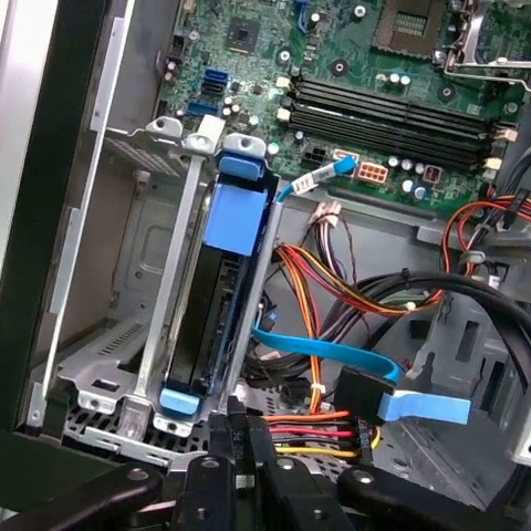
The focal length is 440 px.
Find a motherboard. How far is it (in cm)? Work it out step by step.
Location: (332, 80)
Edges: (173, 39), (514, 124)
Apparent size = √((514 − 173)² + (124 − 39)²) = 351 px
Real size ≈ 23.7 cm
Distance = focal length × real size / apparent size = 440 × 23.7 / 351 = 29.7 cm
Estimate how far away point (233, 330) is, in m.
0.196
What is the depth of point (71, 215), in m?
0.178
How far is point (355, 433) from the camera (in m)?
0.164
